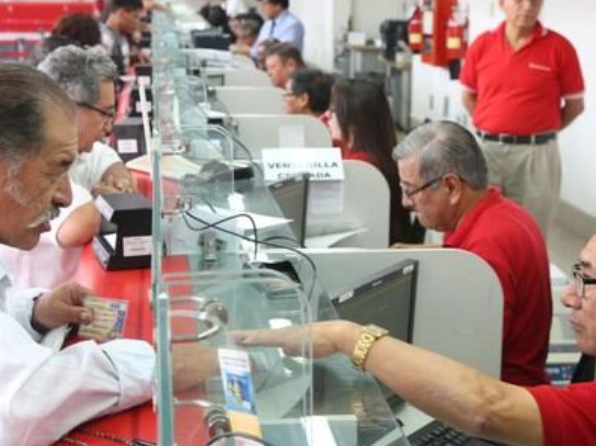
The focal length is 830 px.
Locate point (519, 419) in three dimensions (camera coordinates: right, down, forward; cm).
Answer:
(38, 33, 145)

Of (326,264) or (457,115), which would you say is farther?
(457,115)

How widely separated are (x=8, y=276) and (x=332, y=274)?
849mm

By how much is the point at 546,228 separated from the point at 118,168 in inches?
104

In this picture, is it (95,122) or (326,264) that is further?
(95,122)

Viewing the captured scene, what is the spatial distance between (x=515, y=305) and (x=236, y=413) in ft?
4.58

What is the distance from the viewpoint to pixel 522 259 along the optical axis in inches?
89.7

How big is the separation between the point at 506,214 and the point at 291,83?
2556mm

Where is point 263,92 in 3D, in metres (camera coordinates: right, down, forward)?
(-0.20, -0.76, 4.80)

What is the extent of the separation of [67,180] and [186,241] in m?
0.38

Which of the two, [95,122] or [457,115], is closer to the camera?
[95,122]

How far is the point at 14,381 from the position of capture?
124 centimetres

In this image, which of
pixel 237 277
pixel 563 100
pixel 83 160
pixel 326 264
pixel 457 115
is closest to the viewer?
pixel 237 277

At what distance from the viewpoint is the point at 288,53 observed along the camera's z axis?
5.88 meters

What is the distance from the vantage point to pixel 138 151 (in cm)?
432

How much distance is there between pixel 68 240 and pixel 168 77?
1.65m

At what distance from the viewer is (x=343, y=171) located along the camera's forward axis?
10.3 feet

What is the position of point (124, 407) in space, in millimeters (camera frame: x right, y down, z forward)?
(-308, 328, 1475)

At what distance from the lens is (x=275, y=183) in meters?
2.78

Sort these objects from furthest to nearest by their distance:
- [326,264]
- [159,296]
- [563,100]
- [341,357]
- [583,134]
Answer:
[583,134] → [563,100] → [326,264] → [341,357] → [159,296]

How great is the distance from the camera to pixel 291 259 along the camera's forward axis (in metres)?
1.92

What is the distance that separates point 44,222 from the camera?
153 centimetres

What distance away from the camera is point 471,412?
1.45 m
